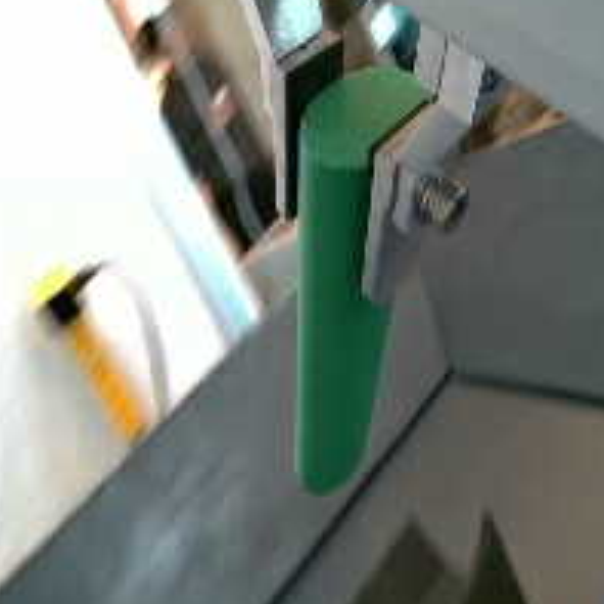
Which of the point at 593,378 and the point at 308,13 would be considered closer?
the point at 308,13

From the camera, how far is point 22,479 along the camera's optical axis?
57.2cm

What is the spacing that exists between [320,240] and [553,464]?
353 mm

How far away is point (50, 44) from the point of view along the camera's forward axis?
0.60 m

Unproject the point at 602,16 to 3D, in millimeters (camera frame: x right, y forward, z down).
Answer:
(39, 62, -28)

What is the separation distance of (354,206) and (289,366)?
47.4 cm

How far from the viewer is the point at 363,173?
0.12 m

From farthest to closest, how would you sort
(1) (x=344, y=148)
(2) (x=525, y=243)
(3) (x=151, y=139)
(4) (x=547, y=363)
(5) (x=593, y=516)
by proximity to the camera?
(3) (x=151, y=139)
(2) (x=525, y=243)
(4) (x=547, y=363)
(5) (x=593, y=516)
(1) (x=344, y=148)

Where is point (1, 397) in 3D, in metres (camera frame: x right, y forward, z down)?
(-0.355, 0.567, 0.085)

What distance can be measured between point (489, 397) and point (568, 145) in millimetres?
208

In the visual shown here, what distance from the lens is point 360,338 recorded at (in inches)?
6.27

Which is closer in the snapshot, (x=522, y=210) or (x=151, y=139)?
(x=522, y=210)

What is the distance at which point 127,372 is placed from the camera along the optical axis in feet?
2.09

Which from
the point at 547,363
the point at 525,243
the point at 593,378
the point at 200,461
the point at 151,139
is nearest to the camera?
the point at 593,378

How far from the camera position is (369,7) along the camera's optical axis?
2.81m

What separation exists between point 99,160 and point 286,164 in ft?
1.82

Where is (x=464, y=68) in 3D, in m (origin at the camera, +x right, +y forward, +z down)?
(0.032, 0.095, -0.034)

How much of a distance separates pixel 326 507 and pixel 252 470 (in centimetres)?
8.8

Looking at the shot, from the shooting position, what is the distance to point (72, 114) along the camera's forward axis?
2.006ft

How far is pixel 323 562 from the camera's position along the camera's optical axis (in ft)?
1.57

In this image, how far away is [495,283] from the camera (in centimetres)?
53.8

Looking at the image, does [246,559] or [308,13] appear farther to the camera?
[246,559]
